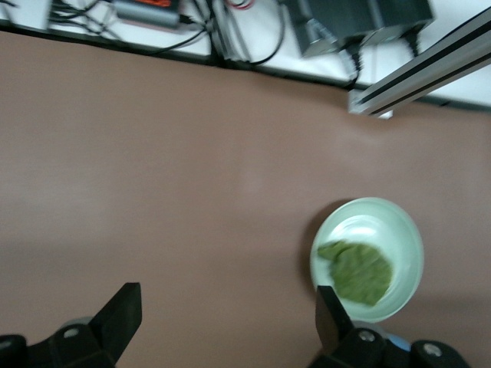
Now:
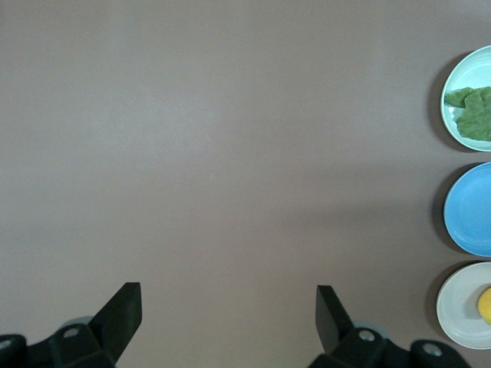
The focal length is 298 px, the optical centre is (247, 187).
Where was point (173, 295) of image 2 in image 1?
out of view
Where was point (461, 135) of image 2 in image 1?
hidden
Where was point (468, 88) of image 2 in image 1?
[342, 242]
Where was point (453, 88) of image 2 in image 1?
[327, 239]
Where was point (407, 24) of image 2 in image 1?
[279, 157]
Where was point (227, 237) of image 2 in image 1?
out of view
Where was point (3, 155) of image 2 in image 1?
out of view
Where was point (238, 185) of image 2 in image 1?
hidden
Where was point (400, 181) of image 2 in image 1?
[262, 351]
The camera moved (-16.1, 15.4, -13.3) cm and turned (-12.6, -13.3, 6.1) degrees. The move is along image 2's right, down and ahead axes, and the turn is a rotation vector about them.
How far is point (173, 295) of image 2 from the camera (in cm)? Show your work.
In image 1: out of view, so can't triangulate
Depth ≈ 66.2 cm
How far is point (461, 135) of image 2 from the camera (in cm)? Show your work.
In image 1: hidden, so can't triangulate
Depth ≈ 58.7 cm
